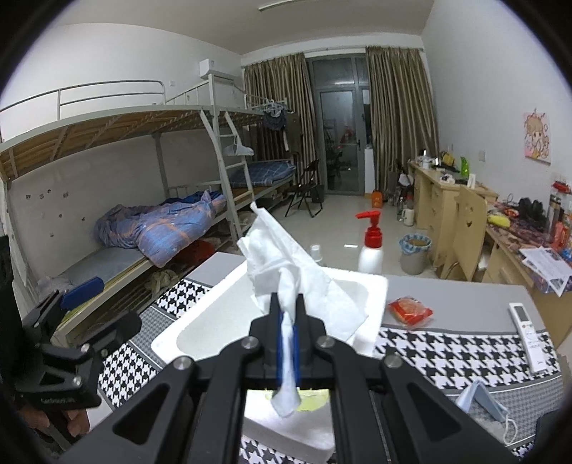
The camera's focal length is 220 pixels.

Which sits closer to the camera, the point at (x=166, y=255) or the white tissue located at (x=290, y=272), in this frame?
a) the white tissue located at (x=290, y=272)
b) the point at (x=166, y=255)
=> a
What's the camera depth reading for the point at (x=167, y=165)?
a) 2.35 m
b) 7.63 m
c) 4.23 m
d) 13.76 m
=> a
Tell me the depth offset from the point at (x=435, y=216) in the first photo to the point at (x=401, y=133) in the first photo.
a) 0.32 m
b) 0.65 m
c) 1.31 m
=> c
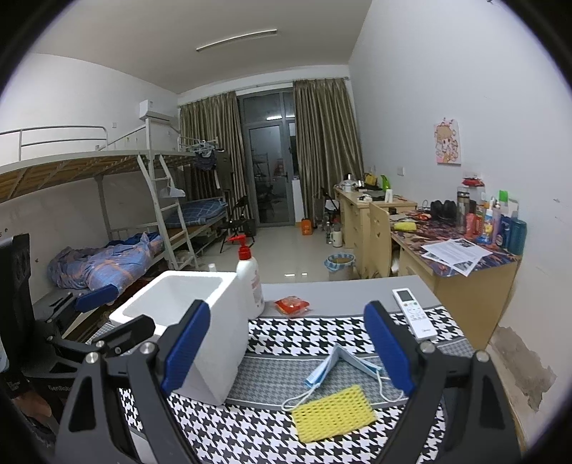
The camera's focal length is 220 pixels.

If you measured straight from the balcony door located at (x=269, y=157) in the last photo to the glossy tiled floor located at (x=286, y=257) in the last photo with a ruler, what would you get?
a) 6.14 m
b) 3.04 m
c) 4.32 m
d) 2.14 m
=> d
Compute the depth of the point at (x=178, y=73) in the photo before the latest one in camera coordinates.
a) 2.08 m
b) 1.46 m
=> a
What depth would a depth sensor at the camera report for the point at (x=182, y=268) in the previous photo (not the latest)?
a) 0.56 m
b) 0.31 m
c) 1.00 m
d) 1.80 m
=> d
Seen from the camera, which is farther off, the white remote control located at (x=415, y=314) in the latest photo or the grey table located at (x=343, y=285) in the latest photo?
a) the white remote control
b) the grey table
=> b
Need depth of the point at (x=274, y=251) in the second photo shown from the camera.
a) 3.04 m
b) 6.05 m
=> a
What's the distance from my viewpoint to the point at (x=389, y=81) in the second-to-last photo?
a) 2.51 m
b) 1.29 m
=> a
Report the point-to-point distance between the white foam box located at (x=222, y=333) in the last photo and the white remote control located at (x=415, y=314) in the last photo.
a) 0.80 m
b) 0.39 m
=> b
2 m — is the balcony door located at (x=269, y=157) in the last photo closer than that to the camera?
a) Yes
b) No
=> b
